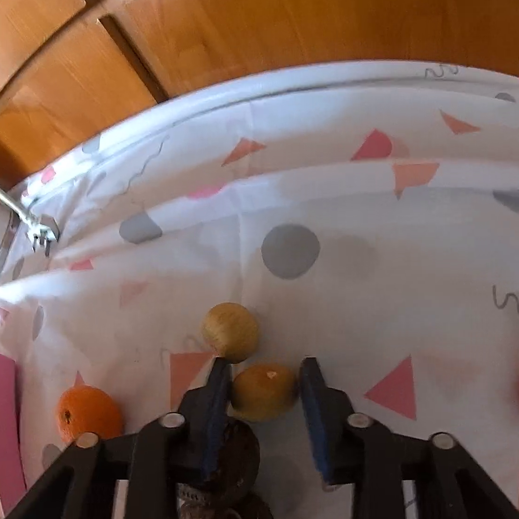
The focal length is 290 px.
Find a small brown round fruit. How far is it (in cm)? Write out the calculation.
Pixel: (230, 327)
Opposite edges: (211, 309), (252, 353)
Size in the image = √((252 − 211)² + (353 − 309)²) = 60 px
Actual size ≈ 2.7 cm
Depth = focal length × actual size ÷ size in the image = 290 × 2.7 ÷ 60 = 13.1 cm
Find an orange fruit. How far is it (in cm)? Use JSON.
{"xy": [84, 407], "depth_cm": 11.5}
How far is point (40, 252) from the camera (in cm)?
23.5
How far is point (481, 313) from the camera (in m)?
0.108
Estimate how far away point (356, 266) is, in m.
0.134
